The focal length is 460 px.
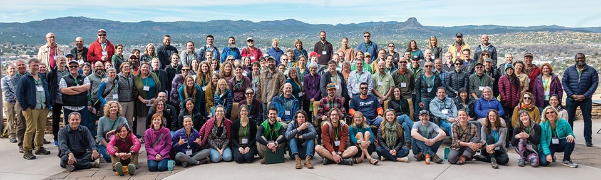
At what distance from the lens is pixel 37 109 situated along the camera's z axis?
7391 mm

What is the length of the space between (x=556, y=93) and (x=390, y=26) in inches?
1554

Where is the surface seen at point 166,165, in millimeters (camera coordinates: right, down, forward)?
(-1927, 1092, 6613)

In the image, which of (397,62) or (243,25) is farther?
(243,25)

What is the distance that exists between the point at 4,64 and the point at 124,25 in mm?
27432

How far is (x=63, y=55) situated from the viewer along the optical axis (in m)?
8.62

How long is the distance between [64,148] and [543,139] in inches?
277

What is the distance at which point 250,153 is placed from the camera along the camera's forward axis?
7164 millimetres

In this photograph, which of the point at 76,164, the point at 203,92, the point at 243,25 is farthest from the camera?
the point at 243,25

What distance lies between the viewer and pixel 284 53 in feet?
34.6

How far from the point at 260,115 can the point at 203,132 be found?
5.11 feet

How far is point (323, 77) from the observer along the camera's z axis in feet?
28.4

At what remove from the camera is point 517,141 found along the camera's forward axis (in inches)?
277

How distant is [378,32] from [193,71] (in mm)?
37743

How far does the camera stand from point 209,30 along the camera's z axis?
38875 mm

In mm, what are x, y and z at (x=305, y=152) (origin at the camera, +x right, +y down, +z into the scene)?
(82, 965, 7141)

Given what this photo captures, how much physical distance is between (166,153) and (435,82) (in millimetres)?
5115

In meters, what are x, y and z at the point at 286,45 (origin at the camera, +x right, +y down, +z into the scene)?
(-0.49, -1.55, 16.00)

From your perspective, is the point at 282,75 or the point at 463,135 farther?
the point at 282,75

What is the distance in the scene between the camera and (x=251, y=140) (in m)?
7.30

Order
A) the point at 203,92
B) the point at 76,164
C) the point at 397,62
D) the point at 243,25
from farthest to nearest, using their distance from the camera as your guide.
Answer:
the point at 243,25 → the point at 397,62 → the point at 203,92 → the point at 76,164

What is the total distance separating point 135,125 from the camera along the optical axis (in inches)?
343

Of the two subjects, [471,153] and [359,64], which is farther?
[359,64]
